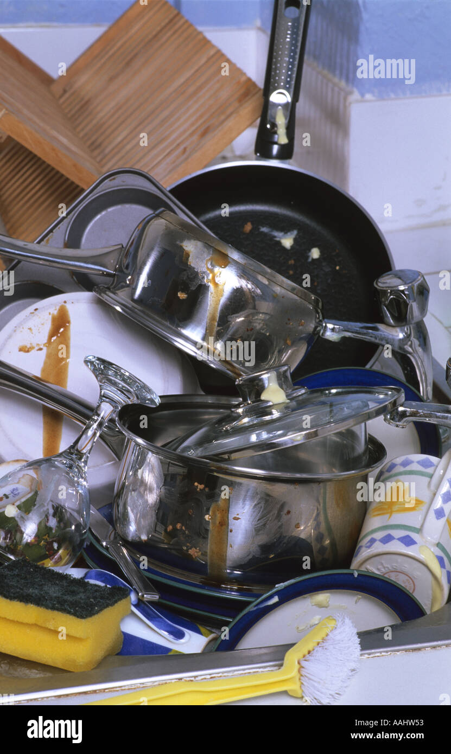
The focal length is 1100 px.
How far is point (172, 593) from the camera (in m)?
0.83
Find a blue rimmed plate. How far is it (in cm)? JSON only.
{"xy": [319, 605], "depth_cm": 78.9}
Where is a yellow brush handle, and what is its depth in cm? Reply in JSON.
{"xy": [232, 685], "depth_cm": 69.0}
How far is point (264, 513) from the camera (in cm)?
80.5
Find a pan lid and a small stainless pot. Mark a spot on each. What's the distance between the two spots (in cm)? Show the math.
Pan lid: at (285, 416), depth ≈ 83.4 cm
Small stainless pot: at (238, 500), depth ≈ 80.2 cm
Gap across the image ≈ 7.0 cm
Depth gap = 83.4 - 80.2 = 3.2 cm
Straight-line distance = √(gap across the image² + depth gap²) = √(7.0² + 3.2²) = 7.7 cm
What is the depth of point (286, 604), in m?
0.78
